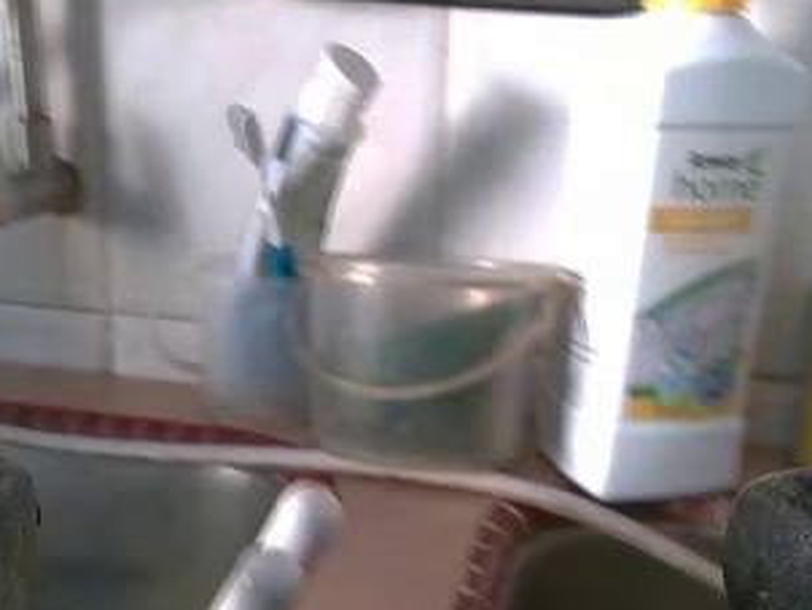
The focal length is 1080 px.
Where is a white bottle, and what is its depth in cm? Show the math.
Location: (681, 127)
Opposite edges: (563, 206), (767, 242)
Span in pixels = sqrt((767 - 563)**2 + (242 - 206)**2) = 207 px
Actual span ~ 8.9 cm
Distance from the camera = focal length * actual span / span in pixels = 1080 * 8.9 / 207 = 46.4 cm
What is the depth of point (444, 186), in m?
0.557
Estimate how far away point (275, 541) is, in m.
0.121
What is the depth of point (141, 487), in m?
0.555
